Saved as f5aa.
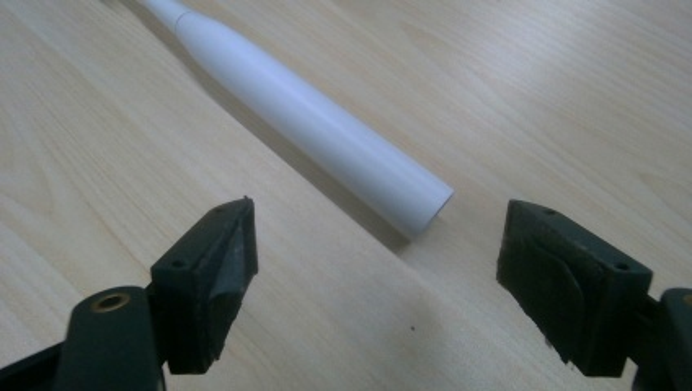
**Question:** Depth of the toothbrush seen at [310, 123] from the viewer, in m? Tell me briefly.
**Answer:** 0.149m or so.

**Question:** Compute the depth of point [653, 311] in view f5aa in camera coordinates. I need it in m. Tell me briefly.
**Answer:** 0.063m, roughly.

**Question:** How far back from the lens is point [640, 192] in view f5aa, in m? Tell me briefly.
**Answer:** Roughly 0.173m from the viewpoint.

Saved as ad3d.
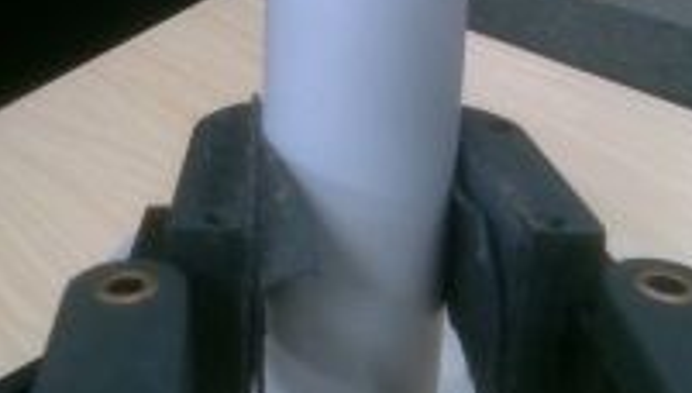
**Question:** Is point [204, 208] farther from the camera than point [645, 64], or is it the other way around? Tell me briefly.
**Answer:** I think point [645, 64].

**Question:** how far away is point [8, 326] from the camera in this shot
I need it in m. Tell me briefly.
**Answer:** Somewhere near 0.363m.

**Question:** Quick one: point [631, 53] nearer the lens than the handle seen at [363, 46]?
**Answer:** no

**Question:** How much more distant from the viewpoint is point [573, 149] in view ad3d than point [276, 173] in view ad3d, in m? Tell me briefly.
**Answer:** Just about 0.320m.

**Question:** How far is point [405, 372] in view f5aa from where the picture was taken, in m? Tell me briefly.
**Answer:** Somewhere near 0.128m.

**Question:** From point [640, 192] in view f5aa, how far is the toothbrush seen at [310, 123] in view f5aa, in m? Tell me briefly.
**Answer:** About 0.164m.

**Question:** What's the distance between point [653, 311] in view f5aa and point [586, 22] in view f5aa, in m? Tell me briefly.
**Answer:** approx 0.234m

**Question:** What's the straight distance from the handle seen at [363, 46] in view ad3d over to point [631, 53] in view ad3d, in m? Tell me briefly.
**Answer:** It's about 1.627m.

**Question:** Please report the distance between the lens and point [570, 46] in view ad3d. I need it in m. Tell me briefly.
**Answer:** Its depth is about 1.674m.

